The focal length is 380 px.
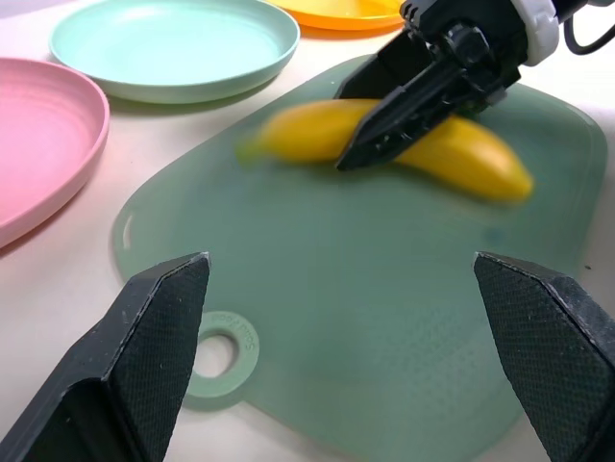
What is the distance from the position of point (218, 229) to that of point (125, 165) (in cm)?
8.2

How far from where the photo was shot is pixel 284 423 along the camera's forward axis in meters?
0.13

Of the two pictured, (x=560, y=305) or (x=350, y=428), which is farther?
(x=350, y=428)

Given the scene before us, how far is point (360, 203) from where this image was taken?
20.0 cm

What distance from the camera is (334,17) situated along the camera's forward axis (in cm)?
35.9

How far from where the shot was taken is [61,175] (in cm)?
20.8

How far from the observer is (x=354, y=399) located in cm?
13.5

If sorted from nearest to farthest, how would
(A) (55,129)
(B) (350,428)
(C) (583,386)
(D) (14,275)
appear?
(C) (583,386) < (B) (350,428) < (D) (14,275) < (A) (55,129)

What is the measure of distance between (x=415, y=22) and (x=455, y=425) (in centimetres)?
17.5

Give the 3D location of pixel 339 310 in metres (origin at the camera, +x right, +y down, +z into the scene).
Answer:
(0.013, 0.033, 0.159)

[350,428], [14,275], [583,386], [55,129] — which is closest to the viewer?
[583,386]

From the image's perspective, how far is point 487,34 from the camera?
0.532 feet

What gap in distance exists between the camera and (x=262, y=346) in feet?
0.48

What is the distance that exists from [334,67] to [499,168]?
0.18 meters

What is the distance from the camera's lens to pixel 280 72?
1.022ft

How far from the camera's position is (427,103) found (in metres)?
0.17

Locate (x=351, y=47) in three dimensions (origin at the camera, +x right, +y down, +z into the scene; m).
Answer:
(0.040, -0.172, 0.351)

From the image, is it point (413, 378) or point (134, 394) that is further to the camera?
point (413, 378)

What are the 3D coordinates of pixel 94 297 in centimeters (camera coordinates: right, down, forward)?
(-9.2, 2.8, 16.2)

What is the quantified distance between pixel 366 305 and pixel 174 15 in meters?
0.35

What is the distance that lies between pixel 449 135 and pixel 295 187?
0.09 metres

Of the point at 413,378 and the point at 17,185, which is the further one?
the point at 17,185

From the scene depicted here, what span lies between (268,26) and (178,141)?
0.590 ft
